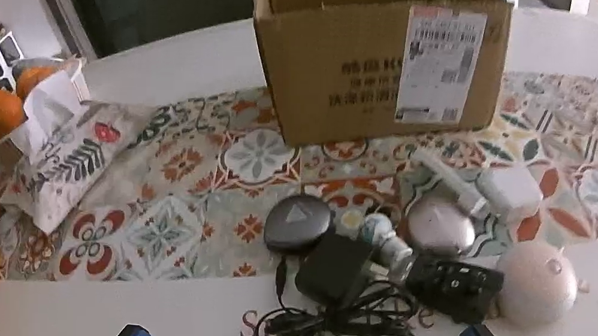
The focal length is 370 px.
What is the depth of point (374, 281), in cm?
26.7
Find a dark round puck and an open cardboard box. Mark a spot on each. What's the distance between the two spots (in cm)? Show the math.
Dark round puck: at (298, 221), depth ≈ 29.8 cm
Open cardboard box: at (381, 51), depth ≈ 30.0 cm
Offset in the image plane ≈ 17.1 cm
Depth offset = 30.0 - 29.8 = 0.2 cm
Total distance = √(offset in the image plane² + depth offset²) = √(17.1² + 0.2²) = 17.1 cm
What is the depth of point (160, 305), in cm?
30.0
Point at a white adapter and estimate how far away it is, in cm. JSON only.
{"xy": [513, 191], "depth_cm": 28.1}
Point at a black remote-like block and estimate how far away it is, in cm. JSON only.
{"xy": [456, 281], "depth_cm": 23.9}
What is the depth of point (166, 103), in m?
0.505
